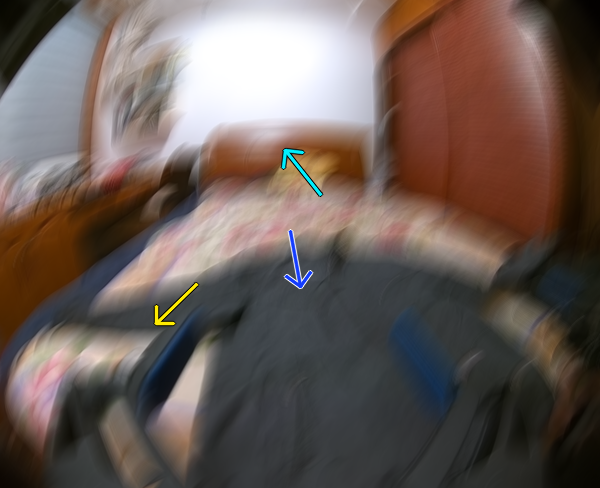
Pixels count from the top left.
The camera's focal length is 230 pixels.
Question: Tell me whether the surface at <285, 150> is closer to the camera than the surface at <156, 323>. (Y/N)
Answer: N

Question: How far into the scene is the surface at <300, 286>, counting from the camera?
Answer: The surface at <300, 286> sits about 49.9 cm away.

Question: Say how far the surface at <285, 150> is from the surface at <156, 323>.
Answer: Somewhere around 183.8 cm.

